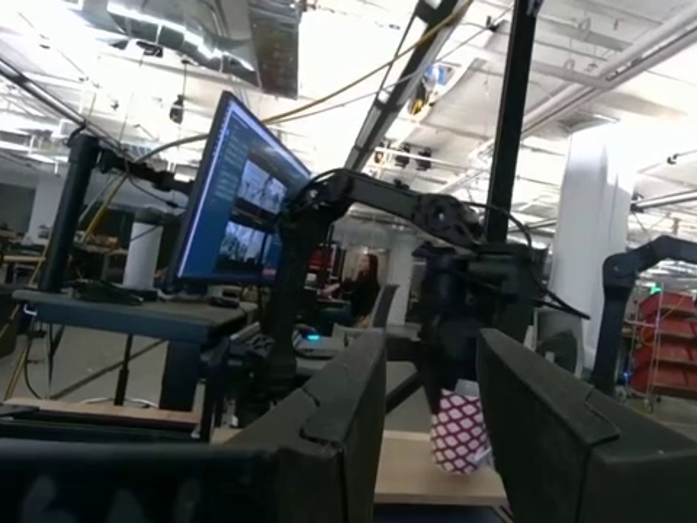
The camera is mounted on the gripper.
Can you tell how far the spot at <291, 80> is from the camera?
Estimated at 367 centimetres.
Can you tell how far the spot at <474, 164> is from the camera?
Estimated at 470 centimetres.
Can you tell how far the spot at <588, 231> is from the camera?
Estimated at 344 centimetres.
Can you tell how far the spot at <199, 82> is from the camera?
Estimated at 434 centimetres.
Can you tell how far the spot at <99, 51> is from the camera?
Estimated at 403 centimetres.
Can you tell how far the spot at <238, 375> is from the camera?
Estimated at 74 centimetres.
